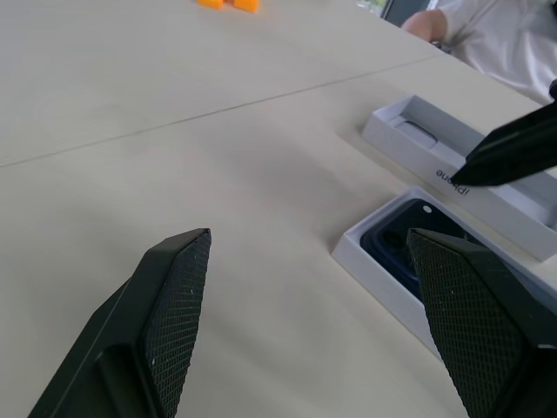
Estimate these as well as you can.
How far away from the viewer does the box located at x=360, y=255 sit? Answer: 18.6 centimeters
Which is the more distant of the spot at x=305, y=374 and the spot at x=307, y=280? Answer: The spot at x=307, y=280
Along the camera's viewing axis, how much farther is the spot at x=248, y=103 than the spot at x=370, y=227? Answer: 9.1 centimeters
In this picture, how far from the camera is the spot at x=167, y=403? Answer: 6.7 centimeters
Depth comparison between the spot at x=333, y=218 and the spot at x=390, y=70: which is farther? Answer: The spot at x=390, y=70
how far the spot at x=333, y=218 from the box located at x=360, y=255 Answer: 4.3 centimeters
